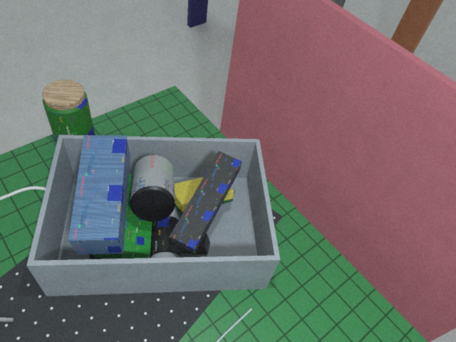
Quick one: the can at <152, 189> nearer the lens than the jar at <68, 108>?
Yes.
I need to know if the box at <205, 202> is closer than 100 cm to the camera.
Yes.
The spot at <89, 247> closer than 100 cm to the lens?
Yes.
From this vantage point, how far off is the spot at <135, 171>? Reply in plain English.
70.2 cm from the camera.
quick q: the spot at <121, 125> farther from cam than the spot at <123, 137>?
Yes.
